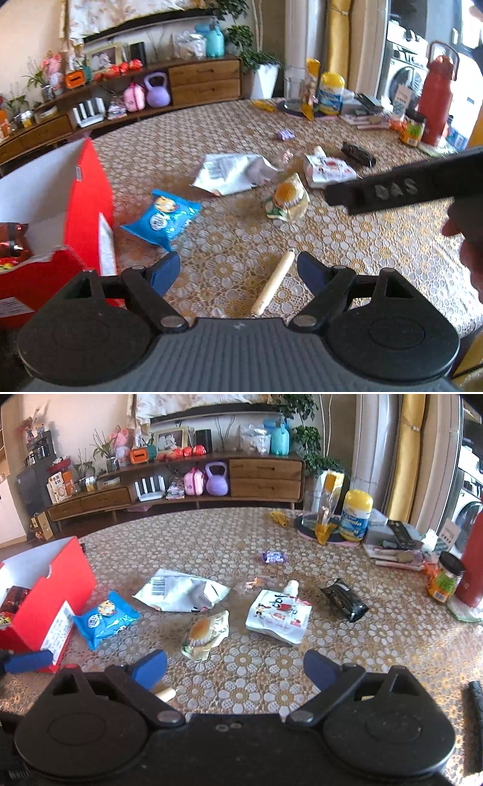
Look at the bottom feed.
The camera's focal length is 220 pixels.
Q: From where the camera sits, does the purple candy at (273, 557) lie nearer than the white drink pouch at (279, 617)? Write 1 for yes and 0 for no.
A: 0
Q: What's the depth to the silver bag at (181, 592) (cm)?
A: Approximately 30.6 cm.
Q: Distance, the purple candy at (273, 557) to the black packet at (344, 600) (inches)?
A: Roughly 6.0 in in a straight line.
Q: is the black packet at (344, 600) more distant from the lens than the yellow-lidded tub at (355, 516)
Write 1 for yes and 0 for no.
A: 0
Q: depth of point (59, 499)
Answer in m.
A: Its depth is about 1.622 m.
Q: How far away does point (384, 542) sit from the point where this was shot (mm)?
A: Around 404 mm.
